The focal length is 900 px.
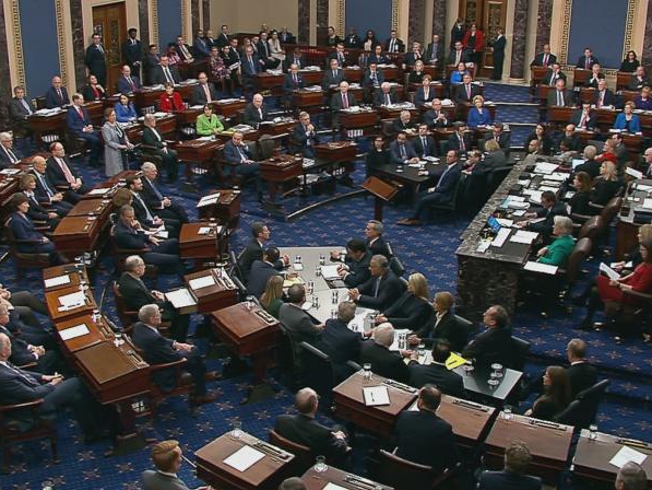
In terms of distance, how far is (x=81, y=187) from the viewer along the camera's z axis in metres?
14.0

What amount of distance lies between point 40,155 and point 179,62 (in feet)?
27.5

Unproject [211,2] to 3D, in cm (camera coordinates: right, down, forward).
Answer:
(-312, -658, 2449)

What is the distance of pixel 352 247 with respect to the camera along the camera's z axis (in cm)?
1087

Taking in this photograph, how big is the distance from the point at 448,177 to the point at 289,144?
11.4 ft

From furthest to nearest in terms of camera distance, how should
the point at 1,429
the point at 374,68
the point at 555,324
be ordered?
the point at 374,68 → the point at 555,324 → the point at 1,429

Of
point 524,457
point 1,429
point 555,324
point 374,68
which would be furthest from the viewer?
point 374,68

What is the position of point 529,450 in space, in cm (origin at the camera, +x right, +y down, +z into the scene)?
(161, 163, 714)

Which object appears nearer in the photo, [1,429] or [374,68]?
[1,429]

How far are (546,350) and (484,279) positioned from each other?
1135 millimetres

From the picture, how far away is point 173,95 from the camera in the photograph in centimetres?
1801

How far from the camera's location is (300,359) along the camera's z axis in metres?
8.99

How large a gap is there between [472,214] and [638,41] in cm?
952

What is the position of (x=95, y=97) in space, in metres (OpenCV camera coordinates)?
(-4.61, -2.94, 18.02)

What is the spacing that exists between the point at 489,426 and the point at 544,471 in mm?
666

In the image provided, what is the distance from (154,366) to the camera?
8.65 meters

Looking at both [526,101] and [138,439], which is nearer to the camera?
[138,439]

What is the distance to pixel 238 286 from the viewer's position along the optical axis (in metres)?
10.3

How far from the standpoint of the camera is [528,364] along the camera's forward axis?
10.4m

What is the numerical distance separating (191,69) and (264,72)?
1.89 meters

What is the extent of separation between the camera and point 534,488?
21.3 feet

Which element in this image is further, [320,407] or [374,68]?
[374,68]

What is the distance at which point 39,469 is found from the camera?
27.1ft
